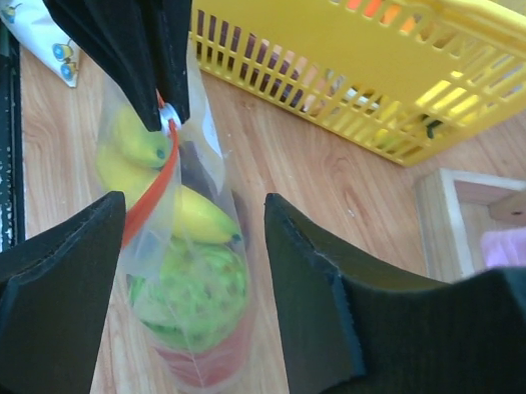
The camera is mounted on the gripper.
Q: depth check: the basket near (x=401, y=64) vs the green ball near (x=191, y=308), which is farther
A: the basket
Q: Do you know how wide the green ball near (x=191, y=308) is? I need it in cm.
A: approximately 6.9 cm
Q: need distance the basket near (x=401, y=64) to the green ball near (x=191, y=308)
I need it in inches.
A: approximately 11.3 in
